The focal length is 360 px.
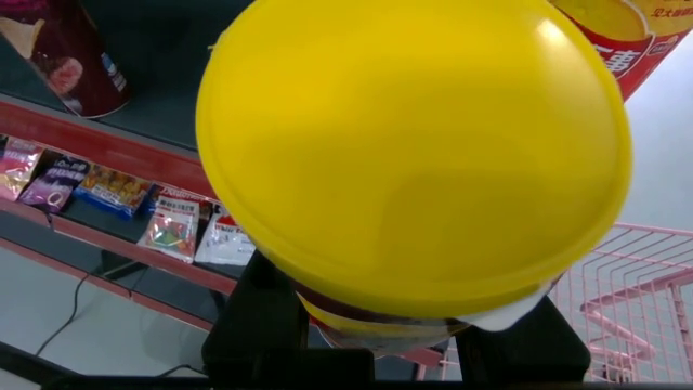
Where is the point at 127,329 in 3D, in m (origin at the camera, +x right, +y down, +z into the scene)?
(-0.683, 0.417, 1.138)

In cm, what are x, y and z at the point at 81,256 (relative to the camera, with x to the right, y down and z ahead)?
(-82.3, 18.1, 113.0)

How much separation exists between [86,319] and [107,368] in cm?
17.9

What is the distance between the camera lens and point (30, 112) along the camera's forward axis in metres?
0.36

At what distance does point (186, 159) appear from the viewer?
12.75 inches

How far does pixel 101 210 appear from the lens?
0.76 m

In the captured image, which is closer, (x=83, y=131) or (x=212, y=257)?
(x=83, y=131)

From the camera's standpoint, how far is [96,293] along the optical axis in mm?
1188

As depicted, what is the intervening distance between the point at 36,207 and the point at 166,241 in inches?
12.49

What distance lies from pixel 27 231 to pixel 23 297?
22.1cm

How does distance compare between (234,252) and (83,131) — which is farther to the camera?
(234,252)

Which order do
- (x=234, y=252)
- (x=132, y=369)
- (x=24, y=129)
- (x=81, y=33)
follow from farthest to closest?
1. (x=132, y=369)
2. (x=234, y=252)
3. (x=24, y=129)
4. (x=81, y=33)

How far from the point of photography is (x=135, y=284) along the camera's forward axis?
3.589 feet

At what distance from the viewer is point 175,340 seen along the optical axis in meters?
1.11

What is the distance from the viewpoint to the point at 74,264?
3.671 ft

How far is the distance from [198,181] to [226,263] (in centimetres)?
39.6

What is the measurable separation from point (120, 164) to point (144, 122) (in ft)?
0.17

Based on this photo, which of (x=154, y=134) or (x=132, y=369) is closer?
(x=154, y=134)

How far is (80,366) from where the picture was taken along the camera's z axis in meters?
1.11

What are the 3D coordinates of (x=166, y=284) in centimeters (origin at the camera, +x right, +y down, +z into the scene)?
(-53.3, 26.0, 108.4)

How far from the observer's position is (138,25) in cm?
43.5

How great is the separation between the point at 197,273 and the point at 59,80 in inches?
18.72

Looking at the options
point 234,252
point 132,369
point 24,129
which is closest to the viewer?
point 24,129
